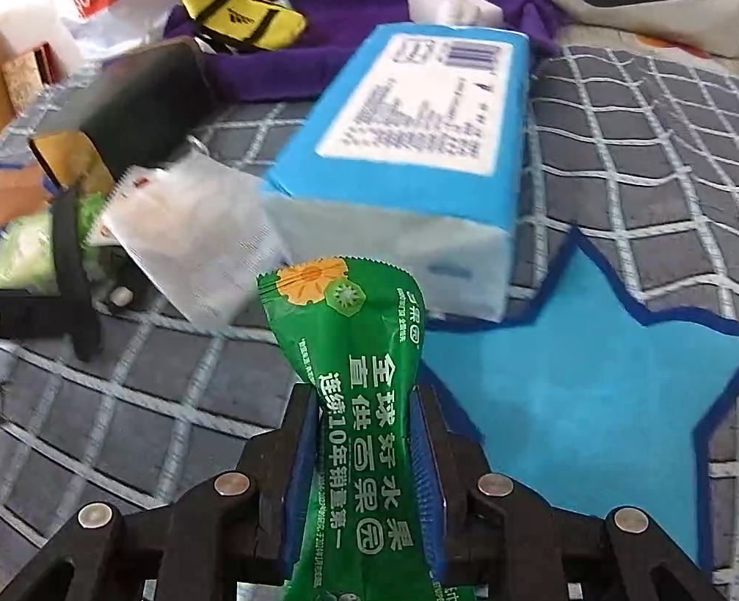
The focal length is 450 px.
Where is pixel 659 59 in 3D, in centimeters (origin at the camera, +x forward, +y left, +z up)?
(30.0, -26.0, 21.2)

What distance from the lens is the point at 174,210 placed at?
0.710 ft

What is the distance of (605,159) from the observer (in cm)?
22.1

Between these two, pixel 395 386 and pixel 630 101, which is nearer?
pixel 395 386

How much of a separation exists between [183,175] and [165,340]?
0.099 metres

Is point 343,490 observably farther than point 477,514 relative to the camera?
Yes

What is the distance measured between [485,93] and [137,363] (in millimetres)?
191

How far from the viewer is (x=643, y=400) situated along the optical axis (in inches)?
5.40

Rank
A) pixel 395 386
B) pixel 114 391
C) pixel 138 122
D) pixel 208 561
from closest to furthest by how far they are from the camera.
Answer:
pixel 208 561 < pixel 395 386 < pixel 114 391 < pixel 138 122

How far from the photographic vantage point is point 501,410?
15.0 cm

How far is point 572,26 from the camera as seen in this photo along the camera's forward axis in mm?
345

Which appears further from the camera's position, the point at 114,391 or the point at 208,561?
the point at 114,391

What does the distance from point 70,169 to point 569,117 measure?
326 mm

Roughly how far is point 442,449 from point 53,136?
28.2cm

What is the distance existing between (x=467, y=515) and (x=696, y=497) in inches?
4.09

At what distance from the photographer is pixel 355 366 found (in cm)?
12.6

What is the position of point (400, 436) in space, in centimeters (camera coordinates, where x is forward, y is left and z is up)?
(11.7, -0.8, -3.6)

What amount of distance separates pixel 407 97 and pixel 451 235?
0.072 metres

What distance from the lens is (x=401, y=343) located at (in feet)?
0.438

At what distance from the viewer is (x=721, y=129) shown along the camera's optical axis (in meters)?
0.235

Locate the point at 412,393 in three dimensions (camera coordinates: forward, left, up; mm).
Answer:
(122, -12, -25)

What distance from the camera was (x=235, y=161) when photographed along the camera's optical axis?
0.262m

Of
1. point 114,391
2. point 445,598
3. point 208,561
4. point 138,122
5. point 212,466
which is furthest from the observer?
point 138,122
